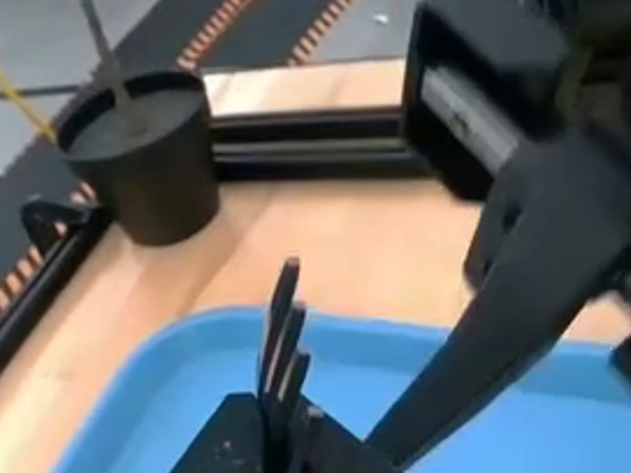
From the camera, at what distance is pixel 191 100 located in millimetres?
553

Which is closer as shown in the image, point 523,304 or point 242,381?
point 523,304

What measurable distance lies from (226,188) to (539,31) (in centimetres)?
46.6

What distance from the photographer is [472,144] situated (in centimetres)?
20.7

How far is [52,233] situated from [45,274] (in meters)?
0.06

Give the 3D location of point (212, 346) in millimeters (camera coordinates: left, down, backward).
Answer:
(66, 69, -467)

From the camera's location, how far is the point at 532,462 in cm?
36.9

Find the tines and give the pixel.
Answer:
(281, 335)

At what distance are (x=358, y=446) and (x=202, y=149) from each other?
48.5 cm

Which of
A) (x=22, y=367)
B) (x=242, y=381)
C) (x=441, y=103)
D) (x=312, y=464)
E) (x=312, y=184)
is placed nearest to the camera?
(x=312, y=464)

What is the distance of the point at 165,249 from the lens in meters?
0.57

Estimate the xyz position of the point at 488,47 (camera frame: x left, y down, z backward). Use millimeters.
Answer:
(-35, -39, -168)

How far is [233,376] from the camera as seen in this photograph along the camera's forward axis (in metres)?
0.45

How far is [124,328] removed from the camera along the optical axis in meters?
0.51

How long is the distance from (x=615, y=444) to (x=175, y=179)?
1.075ft

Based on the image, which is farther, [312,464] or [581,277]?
[581,277]

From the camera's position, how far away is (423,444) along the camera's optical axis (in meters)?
0.14

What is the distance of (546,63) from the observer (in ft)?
0.54
